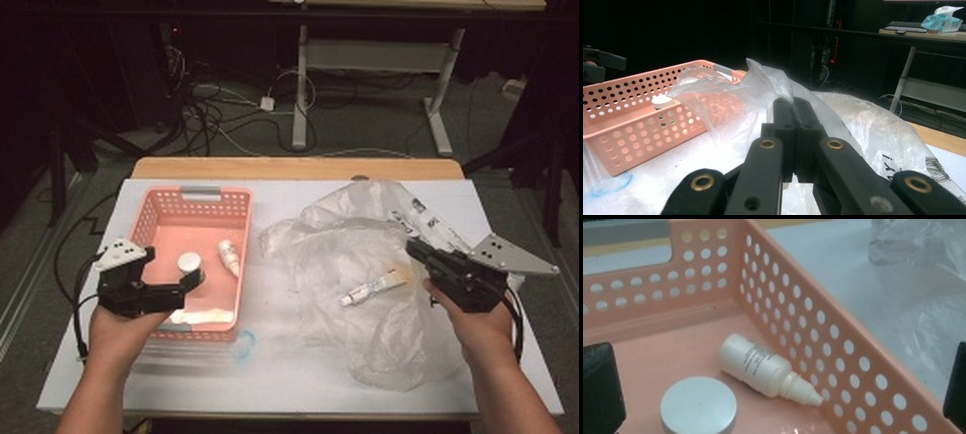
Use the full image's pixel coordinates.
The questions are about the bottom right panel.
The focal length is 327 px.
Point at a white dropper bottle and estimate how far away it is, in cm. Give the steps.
Location: (765, 368)
Edges: (721, 345), (819, 404)
Span in the image = √((819 - 721)² + (404 - 345)²) = 114 px
True span ≈ 8.3 cm
Depth = focal length · true span / span in the image = 327 · 8.3 / 114 = 23.8 cm
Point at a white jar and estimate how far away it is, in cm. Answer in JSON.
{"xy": [697, 427], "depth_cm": 16.4}
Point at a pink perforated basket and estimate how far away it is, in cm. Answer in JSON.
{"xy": [900, 419], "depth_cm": 17.9}
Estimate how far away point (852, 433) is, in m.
0.218
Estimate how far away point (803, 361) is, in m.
0.246
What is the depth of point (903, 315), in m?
0.343
